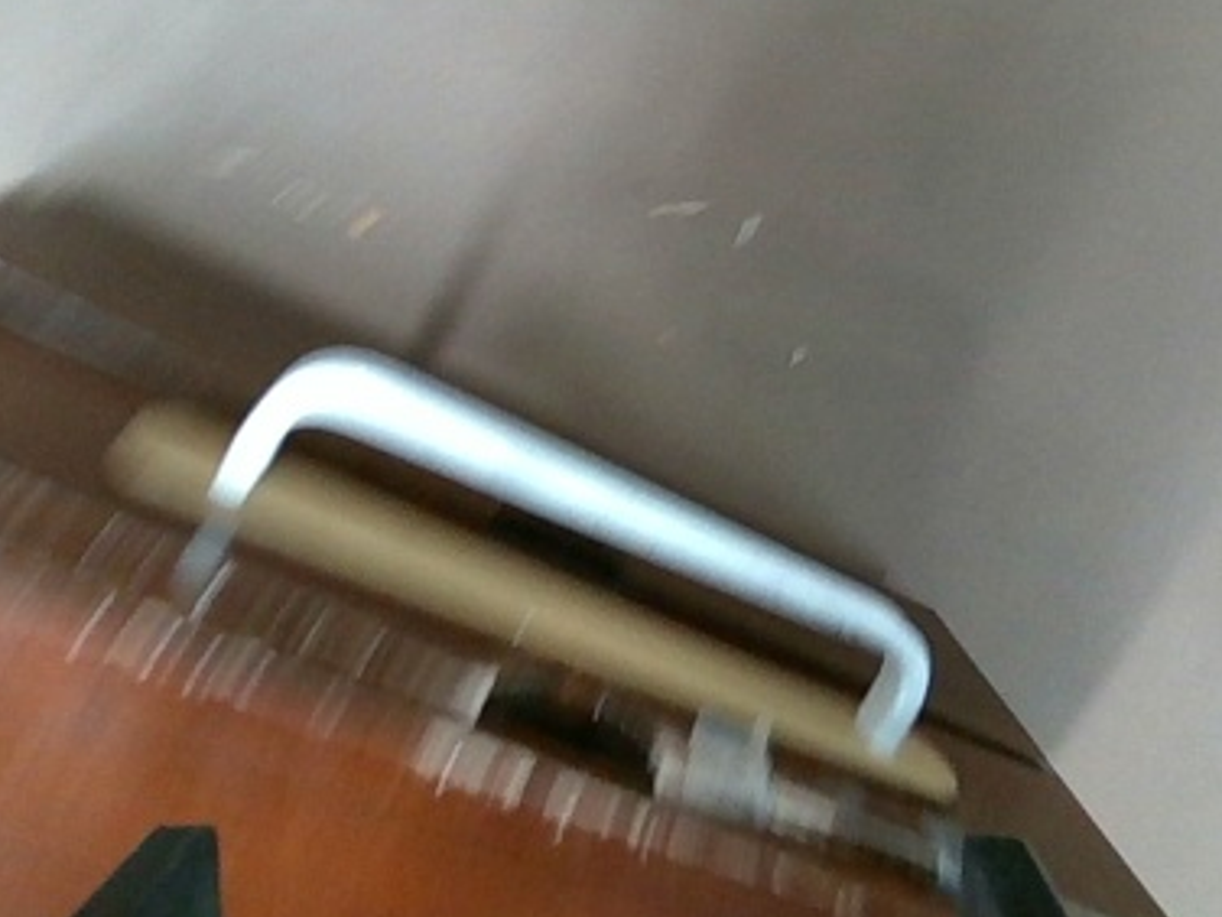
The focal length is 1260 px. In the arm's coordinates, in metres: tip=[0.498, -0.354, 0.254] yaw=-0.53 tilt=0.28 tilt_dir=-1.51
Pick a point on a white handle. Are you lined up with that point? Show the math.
White handle: pixel (372, 398)
Going straight down, the gripper lands at: (512, 327)
Offset right in the picture: about -0.033 m
Offset up in the picture: about 0.032 m (measured in the arm's xy plane; from this camera angle, the point appears below the landing spot)
Picture right, in the arm's axes = (cos(yaw), sin(yaw)) = (cos(-0.53), sin(-0.53)) = (0.863, -0.506)
Picture up, in the arm's axes = (-sin(yaw), cos(yaw)) = (0.506, 0.863)
Move = offset right * picture right + offset up * picture up = -0.033 * (0.863, -0.506) + 0.032 * (0.506, 0.863) = (-0.012, 0.044) m
Goal = tip + move = (0.498, -0.354) + (-0.012, 0.044) = (0.486, -0.310) m
Distance to move = sqrt((-0.012)^2 + 0.044^2) = 0.046 m
Lined up (within 0.02 m)? 0.046 >= 0.02, so no
